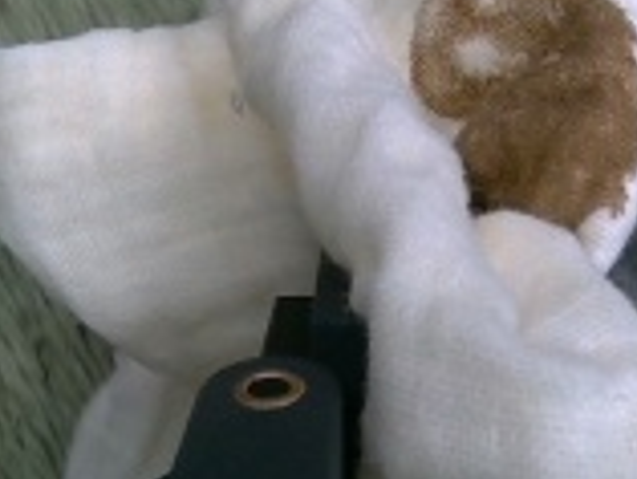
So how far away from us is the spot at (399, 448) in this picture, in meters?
I'd say 0.072 m.
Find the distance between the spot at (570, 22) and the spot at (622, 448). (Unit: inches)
Estimated: 1.8 in.
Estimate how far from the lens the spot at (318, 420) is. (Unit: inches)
Around 2.8 in.
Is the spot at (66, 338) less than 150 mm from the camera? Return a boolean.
False
